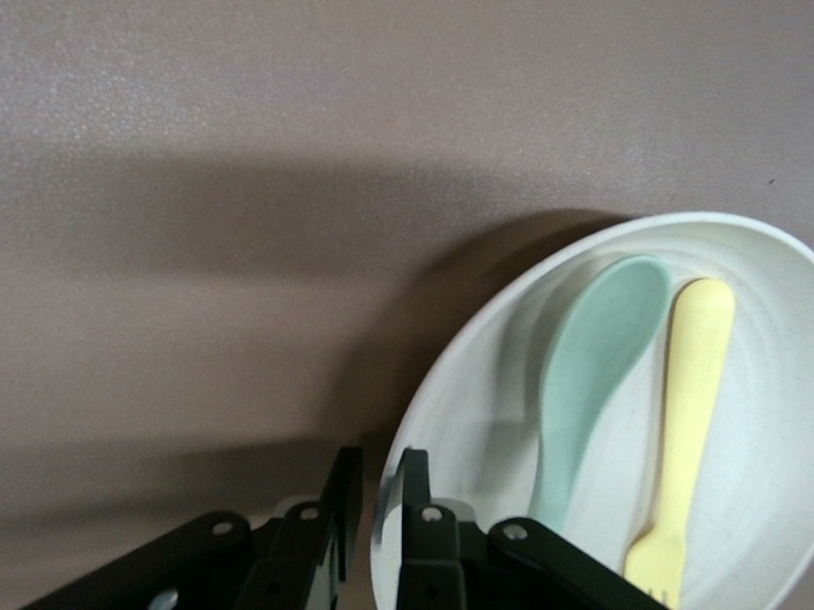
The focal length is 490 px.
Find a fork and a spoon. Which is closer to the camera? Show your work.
Fork: at (693, 407), depth ≈ 18.9 cm
Spoon: at (592, 369), depth ≈ 16.6 cm
Depths: 16.6 < 18.9
Closer to the camera: spoon
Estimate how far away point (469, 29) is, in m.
0.14
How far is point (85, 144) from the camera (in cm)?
11.8
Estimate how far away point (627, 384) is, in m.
0.19
